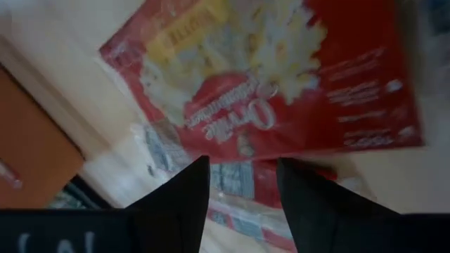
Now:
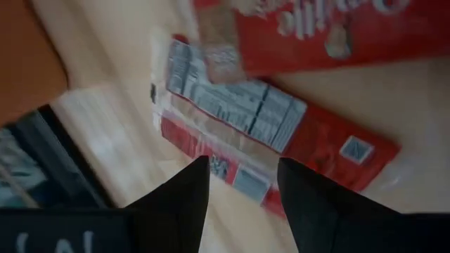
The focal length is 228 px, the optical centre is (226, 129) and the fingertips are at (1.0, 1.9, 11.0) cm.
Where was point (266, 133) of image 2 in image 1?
[235, 187]
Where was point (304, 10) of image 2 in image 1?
[215, 126]
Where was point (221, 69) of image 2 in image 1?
[179, 160]
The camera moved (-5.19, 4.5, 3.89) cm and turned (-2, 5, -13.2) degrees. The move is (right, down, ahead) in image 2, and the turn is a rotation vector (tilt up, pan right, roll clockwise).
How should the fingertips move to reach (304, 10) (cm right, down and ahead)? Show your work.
In image 1: (215, 126)
Lens distortion: small
Without the rotation = (215, 126) rotated by (2, -5, 13.2) degrees = (197, 113)
Shift in x = 197 - 304 = -107 px
Pixels from centre = 197 - 226 = -29 px
Depth = (focal length × move right - pixels from centre × move ahead) / shift = (228 × (-5.19) - (-29) × 3.89) / (-107) = (-1183.32 - (-112.81)) / (-107) = -1070.51 / (-107) = 10.0 cm
Right of the camera = (x - centre x) × depth / focal length = (304 - 226) × 10.0 / 228 = 3.4 cm
Down from the camera = (y - centre y) × depth / focal length = (10 - 129) × 10.0 / 228 = -5.2 cm
From the fingertips = (right, down, depth) - fingertips = (3.4, -5.2, 10.0) - (1.0, 1.9, 11.0) = (2.4, -7.1, -1.0) cm
If I closed now, would that point be between the fingertips? no
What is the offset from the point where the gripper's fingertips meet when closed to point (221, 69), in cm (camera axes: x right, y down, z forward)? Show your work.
In image 1: (179, 160)
Lens distortion: small
Without the rotation = (179, 160) rotated by (2, -5, 13.2) degrees = (153, 139)
Shift in y = 139 - 69 = 70 px
Pixels from centre = 139 - 129 = 10 px
Depth = (focal length × move down - pixels from centre × move ahead) / shift = (228 × 4.5 - 10 × 3.89) / 70 = (1026 - 38.9) / 70 = 987.1 / 70 = 14.1 cm
Right of the camera = (x - centre x) × depth / focal length = (221 - 226) × 14.1 / 228 = -0.3 cm
Down from the camera = (y - centre y) × depth / focal length = (69 - 129) × 14.1 / 228 = -3.7 cm
From the fingertips = (right, down, depth) - fingertips = (-0.3, -3.7, 14.1) - (1.0, 1.9, 11.0) = (-1.3, -5.6, 3.1) cm
If I closed now, would that point be between the fingertips? no
